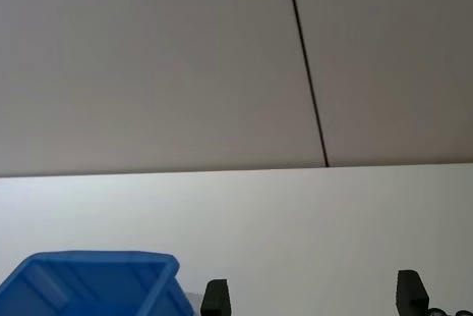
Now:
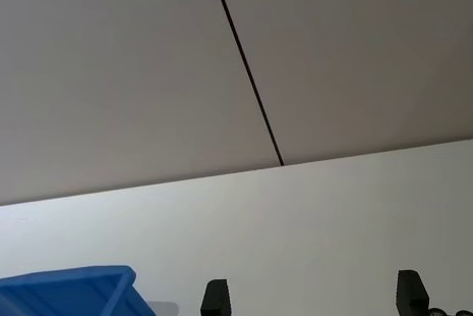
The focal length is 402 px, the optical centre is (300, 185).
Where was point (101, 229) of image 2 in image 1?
[138, 211]
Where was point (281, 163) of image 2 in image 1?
[326, 164]
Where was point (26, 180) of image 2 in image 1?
[67, 153]
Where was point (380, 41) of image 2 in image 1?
[452, 50]
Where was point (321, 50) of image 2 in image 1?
[387, 54]
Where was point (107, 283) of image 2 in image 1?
[147, 269]
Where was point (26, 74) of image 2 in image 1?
[82, 49]
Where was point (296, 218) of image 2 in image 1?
[341, 224]
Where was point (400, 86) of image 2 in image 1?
[464, 99]
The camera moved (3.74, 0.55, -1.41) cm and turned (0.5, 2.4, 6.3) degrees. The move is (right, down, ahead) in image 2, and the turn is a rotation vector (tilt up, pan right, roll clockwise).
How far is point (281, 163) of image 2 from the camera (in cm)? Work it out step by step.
Same point in image 1: (326, 164)
Lens distortion: small
With the camera's turn undone = (326, 164) rotated by (-0.5, -2.4, -6.3) degrees = (307, 166)
Disparity in x = 307 - 281 = 26 px
Pixels from centre = 307 - 300 = 7 px
Depth = (focal length * move right - pixels from centre * move ahead) / disparity = (402 * 3.74 - 7 * (-1.41)) / 26 = (1503.48 - (-9.87)) / 26 = 1513.35 / 26 = 58.2 cm
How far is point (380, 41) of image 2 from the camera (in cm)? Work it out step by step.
Same point in image 1: (452, 50)
Lens distortion: small
With the camera's turn undone = (452, 50) rotated by (-0.5, -2.4, -6.3) degrees = (417, 41)
Disparity in x = 417 - 380 = 37 px
Pixels from centre = 417 - 300 = 117 px
Depth = (focal length * move right - pixels from centre * move ahead) / disparity = (402 * 3.74 - 117 * (-1.41)) / 37 = (1503.48 - (-164.97)) / 37 = 1668.45 / 37 = 45.1 cm
